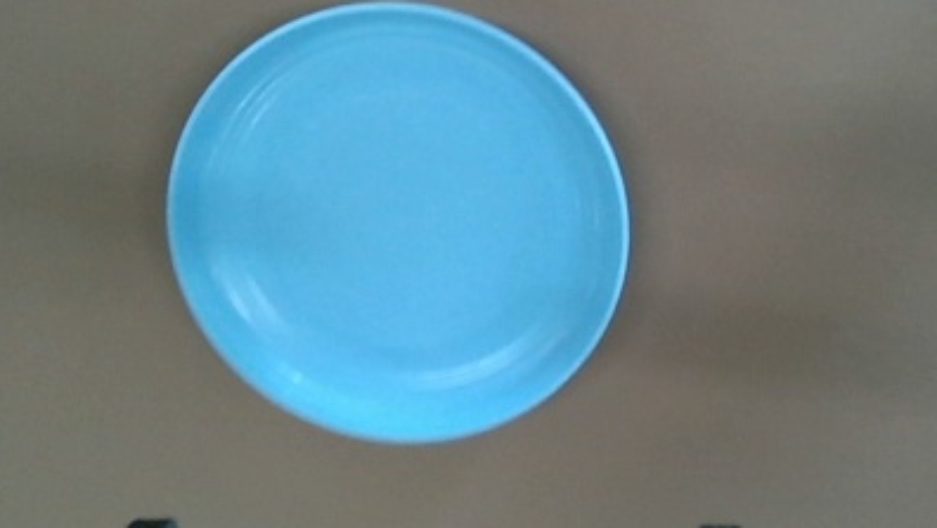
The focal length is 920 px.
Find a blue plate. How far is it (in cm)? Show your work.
Location: (398, 202)
Edge pixels: (169, 222), (625, 222)
Apparent span = 625 − 169 = 456 px
Actual span ≈ 19.8 cm
Distance = focal length × actual span ÷ apparent span = 920 × 19.8 ÷ 456 = 39.9 cm
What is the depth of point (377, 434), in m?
0.428
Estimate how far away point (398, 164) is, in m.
0.403
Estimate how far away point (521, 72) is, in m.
0.379
